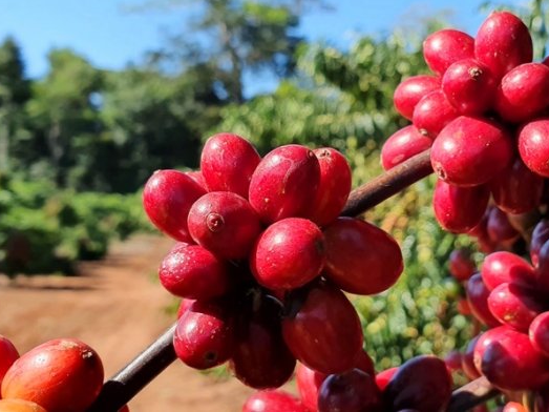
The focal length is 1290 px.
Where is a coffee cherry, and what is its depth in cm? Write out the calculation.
Pixel: (322, 328)
Opposite edges: (302, 290), (344, 370)
Size in the image = sqrt((344 - 302)^2 + (370 - 290)^2) = 90 px
True size ≈ 1.4 cm
Depth = focal length * true size / size in the image = 1290 * 1.4 / 90 = 20.1 cm
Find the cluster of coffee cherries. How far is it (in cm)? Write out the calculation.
Pixel: (267, 260)
Opposite edges: (206, 142), (330, 373)
Size in the image = sqrt((330 - 206)^2 + (373 - 142)^2) = 262 px
True size ≈ 4.2 cm
Depth = focal length * true size / size in the image = 1290 * 4.2 / 262 = 20.7 cm
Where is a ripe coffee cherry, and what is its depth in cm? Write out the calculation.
Pixel: (261, 348)
Opposite edges: (259, 297), (264, 388)
Size in the image = sqrt((264 - 259)^2 + (388 - 297)^2) = 91 px
True size ≈ 1.5 cm
Depth = focal length * true size / size in the image = 1290 * 1.5 / 91 = 21.3 cm
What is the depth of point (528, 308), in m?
0.261
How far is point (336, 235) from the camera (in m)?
0.210
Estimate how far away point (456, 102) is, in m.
0.236
